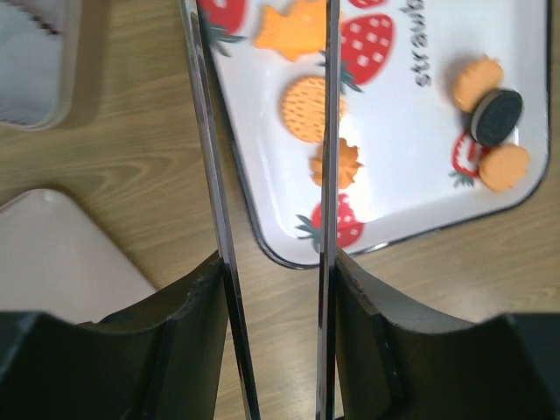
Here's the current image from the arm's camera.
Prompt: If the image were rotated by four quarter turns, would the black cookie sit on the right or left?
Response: right

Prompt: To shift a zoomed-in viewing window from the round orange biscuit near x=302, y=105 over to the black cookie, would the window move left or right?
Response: right

